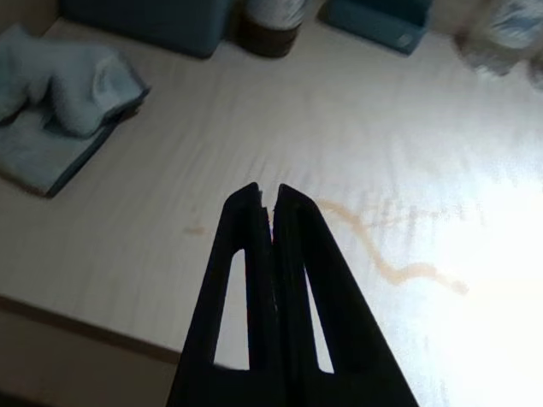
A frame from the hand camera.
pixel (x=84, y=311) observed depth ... 35 cm
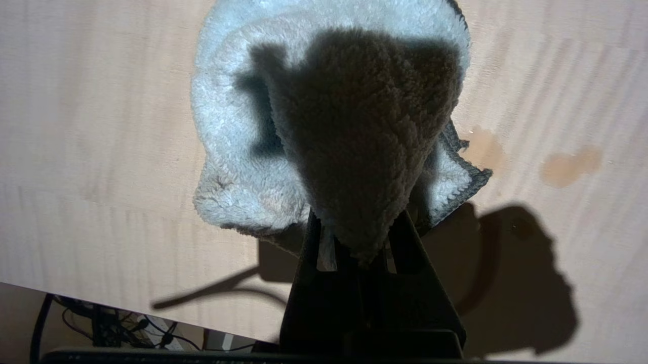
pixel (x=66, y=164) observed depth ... 18 cm
